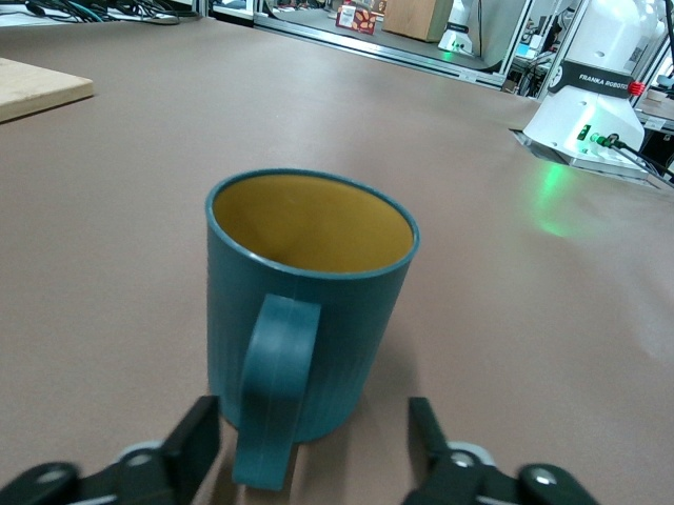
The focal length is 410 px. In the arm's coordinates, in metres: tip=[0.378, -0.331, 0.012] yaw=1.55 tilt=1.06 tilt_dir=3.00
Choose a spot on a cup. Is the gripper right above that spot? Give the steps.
Cup: pixel (316, 304)
Spot straight below the gripper: (314, 411)
Gap right in the image ≈ -0.009 m
Gap up in the image ≈ -0.006 m, after correcting for the viewing angle (in raw pixels, the point is above the landing spot)
Image right, in the arm's axes = (cos(yaw), sin(yaw)) = (cos(1.55), sin(1.55)) = (0.021, 1.000)
Image up, in the arm's axes = (-sin(yaw), cos(yaw)) = (-1.000, 0.021)
Move = gap right × image right + gap up × image up = -0.009 × (0.021, 1.000) + (-0.006) × (-1.000, 0.021) = (0.006, -0.009) m
New position = tip + move = (0.378, -0.331) + (0.006, -0.009) = (0.384, -0.340) m
Length of the move = √(0.006² + (-0.009)²) = 0.011 m
Lined up (within 0.02 m)? 0.011 < 0.02, so yes
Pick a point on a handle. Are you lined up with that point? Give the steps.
Handle: pixel (274, 389)
Spot straight below the gripper: (314, 411)
Gap right in the image ≈ -0.017 m
Gap up in the image ≈ -0.028 m, after correcting for the viewing angle (in raw pixels, the point is above the landing spot)
Image right, in the arm's axes = (cos(yaw), sin(yaw)) = (cos(1.55), sin(1.55)) = (0.021, 1.000)
Image up, in the arm's axes = (-sin(yaw), cos(yaw)) = (-1.000, 0.021)
Move = gap right × image right + gap up × image up = -0.017 × (0.021, 1.000) + (-0.028) × (-1.000, 0.021) = (0.028, -0.018) m
New position = tip + move = (0.378, -0.331) + (0.028, -0.018) = (0.406, -0.349) m
Length of the move = √(0.028² + (-0.018)²) = 0.033 m
Lined up (within 0.02 m)? 0.033 ≥ 0.02, so no
